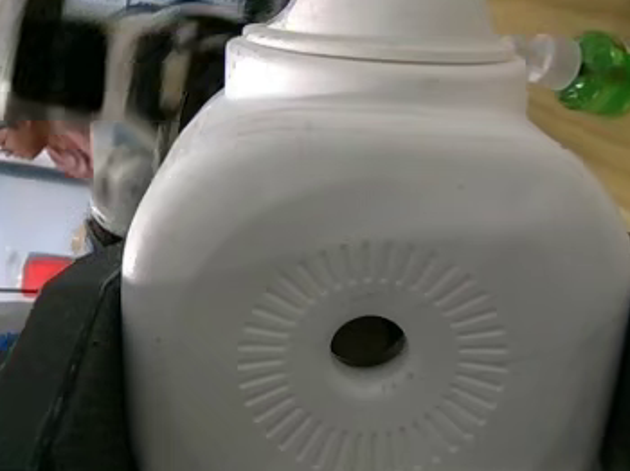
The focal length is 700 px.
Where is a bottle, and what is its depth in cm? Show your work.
Location: (596, 71)
Endpoints: (581, 36), (581, 110)
Size in pixels = 110 - 36 = 74 px
True size: about 4.0 cm
Depth = focal length * true size / size in pixels = 700 * 4.0 / 74 = 37.8 cm
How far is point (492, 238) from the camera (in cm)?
7.1
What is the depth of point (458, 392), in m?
0.077
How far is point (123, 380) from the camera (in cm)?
7.8
